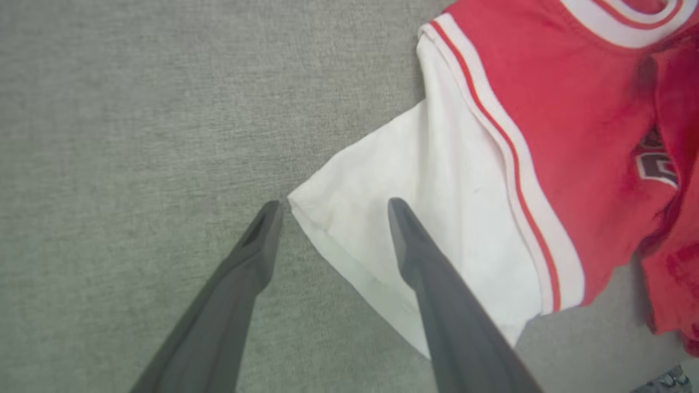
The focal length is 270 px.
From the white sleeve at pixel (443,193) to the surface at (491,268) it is 0.046 m.
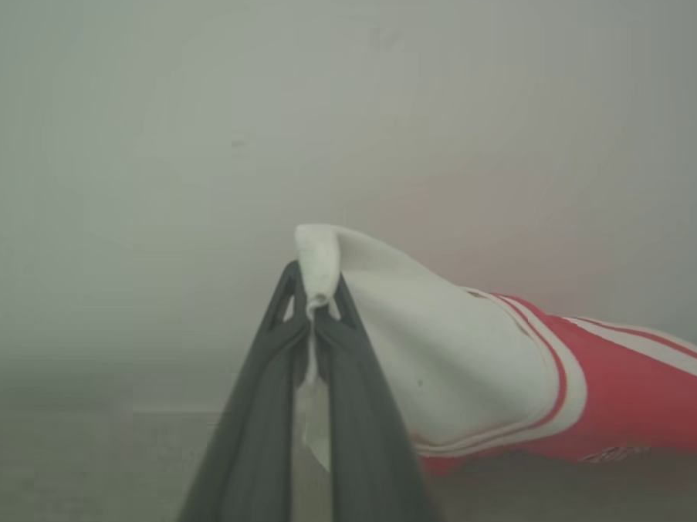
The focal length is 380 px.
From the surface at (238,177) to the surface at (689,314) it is 0.552 m.
